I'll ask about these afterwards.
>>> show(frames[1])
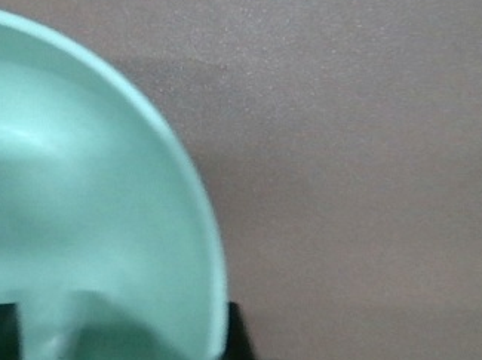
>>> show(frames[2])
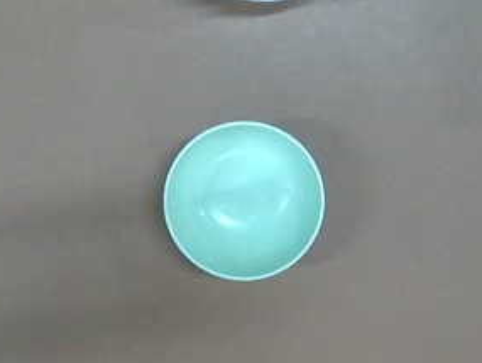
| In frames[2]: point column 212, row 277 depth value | 0.60 m |
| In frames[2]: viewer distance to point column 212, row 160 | 0.57 m |
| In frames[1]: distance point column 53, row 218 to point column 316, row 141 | 0.08 m |
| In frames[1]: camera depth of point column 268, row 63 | 0.17 m |
